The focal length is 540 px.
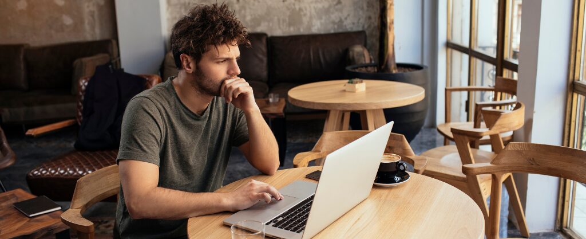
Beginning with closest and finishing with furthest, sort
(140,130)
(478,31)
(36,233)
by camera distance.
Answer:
1. (140,130)
2. (36,233)
3. (478,31)

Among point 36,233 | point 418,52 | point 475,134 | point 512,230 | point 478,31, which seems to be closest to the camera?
point 36,233

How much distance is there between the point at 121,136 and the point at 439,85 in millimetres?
4113

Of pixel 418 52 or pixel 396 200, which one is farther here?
pixel 418 52

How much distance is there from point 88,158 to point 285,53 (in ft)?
9.65

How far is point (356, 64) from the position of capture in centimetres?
523

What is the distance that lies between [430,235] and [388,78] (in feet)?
9.34

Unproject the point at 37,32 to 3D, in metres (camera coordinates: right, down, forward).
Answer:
(-3.01, -1.03, 6.40)

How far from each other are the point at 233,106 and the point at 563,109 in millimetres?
1782

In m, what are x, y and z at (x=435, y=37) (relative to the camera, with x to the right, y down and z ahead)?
(1.37, -0.79, 5.23)

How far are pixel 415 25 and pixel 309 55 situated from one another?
1154 millimetres

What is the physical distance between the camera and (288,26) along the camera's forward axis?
20.5ft

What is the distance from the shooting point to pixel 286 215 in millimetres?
1444

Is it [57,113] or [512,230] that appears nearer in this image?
[512,230]

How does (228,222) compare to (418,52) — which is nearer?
(228,222)

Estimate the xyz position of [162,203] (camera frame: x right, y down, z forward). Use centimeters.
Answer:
(-37, 24, 153)

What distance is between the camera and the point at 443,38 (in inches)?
202

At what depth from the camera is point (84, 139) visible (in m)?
3.48

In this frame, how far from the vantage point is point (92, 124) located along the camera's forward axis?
3523mm

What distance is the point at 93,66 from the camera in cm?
563

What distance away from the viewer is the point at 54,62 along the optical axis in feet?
19.8

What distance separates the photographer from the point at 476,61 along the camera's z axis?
4371 millimetres

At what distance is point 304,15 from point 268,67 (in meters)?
0.79
